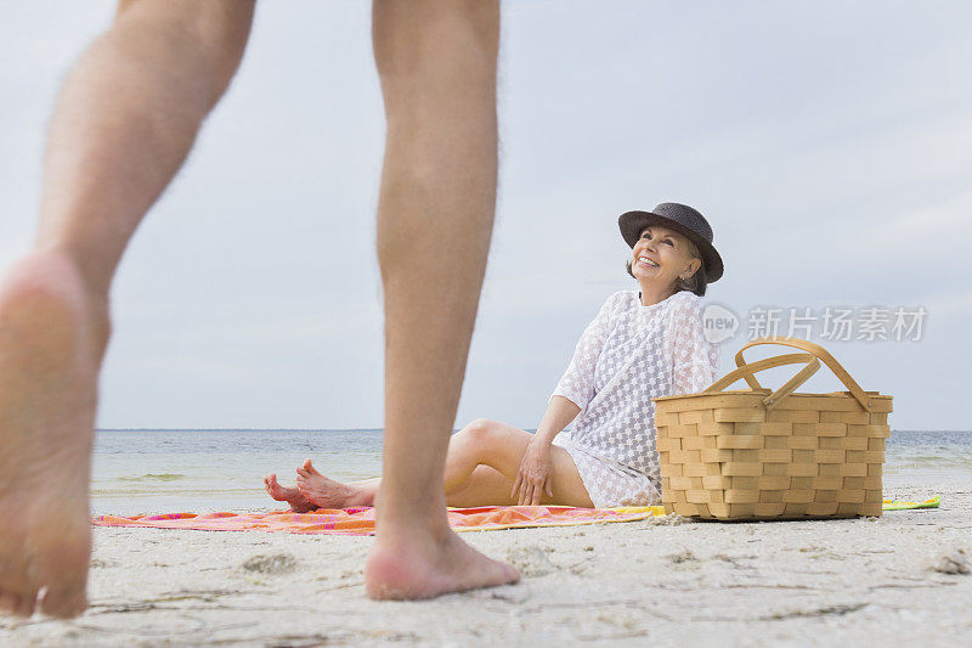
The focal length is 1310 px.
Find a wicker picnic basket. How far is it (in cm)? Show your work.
Pixel: (774, 444)
Edges: (660, 451), (888, 434)
Span in the image = √((888 - 660)² + (451 - 434)²) = 229 px
Actual span ≈ 49.0 cm
Depth = focal length × actual span / span in the image = 1310 × 49.0 / 229 = 280.3 cm
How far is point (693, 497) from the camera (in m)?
2.82
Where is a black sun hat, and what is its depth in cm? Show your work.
Pixel: (677, 224)
Edges: (625, 212), (721, 257)
Span in the image = √((721 - 625)² + (257 - 212)²) = 106 px
Actual span ≈ 28.6 cm
Depth = focal length × actual span / span in the image = 1310 × 28.6 / 106 = 353.5 cm
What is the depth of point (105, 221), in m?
1.70
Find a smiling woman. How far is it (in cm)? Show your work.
Pixel: (587, 393)
Edges: (295, 510), (722, 269)
Span in the image = √((722 - 295)² + (510 - 269)²) = 490 px
Actual span ≈ 125.2 cm
Depth = focal length × actual span / span in the image = 1310 × 125.2 / 490 = 334.7 cm
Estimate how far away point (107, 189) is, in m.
1.70
